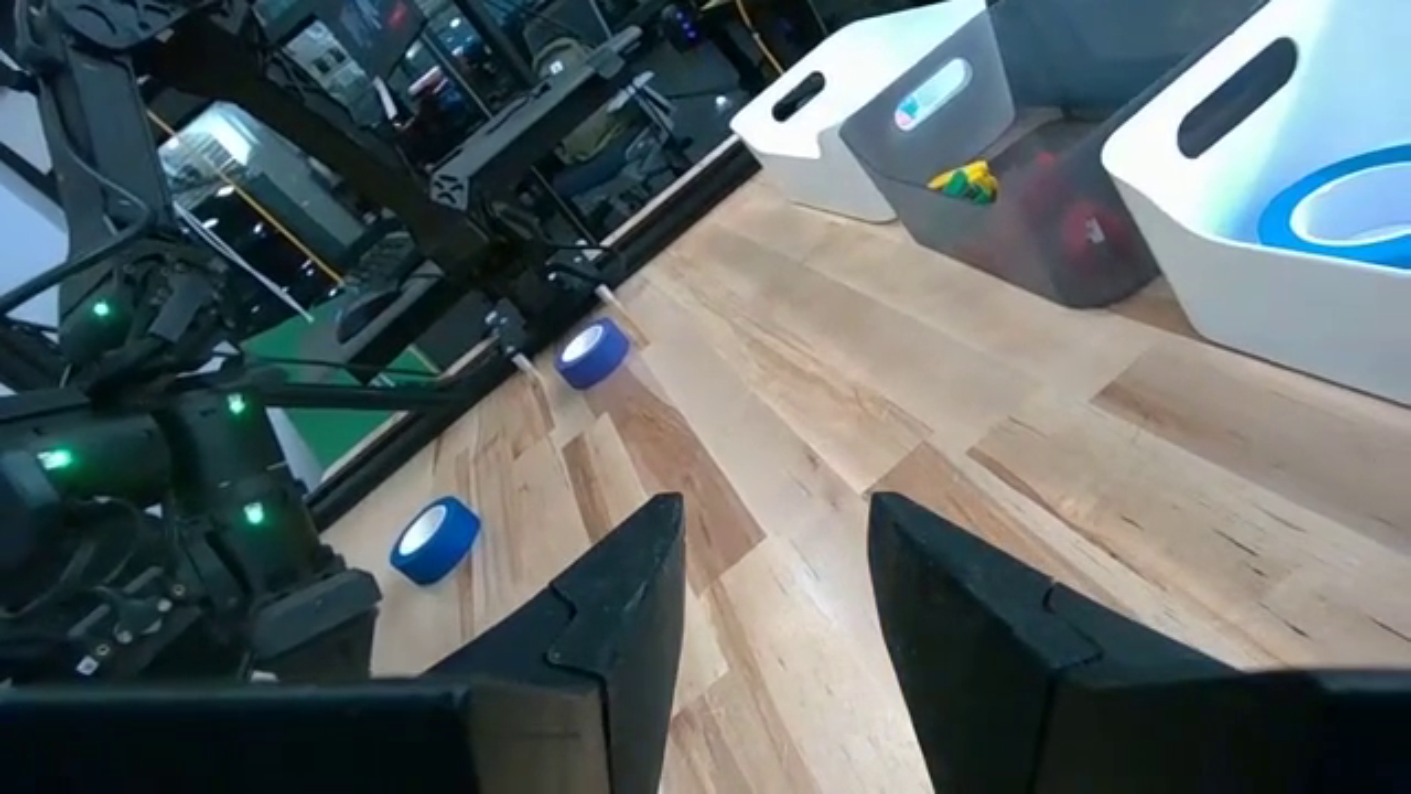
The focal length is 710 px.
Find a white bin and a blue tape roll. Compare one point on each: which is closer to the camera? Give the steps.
White bin: pixel (1290, 102), depth ≈ 26.1 cm
Blue tape roll: pixel (437, 537), depth ≈ 49.3 cm
Depths: 26.1 < 49.3
Closer: white bin
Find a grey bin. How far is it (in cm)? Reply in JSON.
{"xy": [1090, 54], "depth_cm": 39.2}
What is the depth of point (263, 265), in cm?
335.5
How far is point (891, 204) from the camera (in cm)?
43.1
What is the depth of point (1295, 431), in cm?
22.2
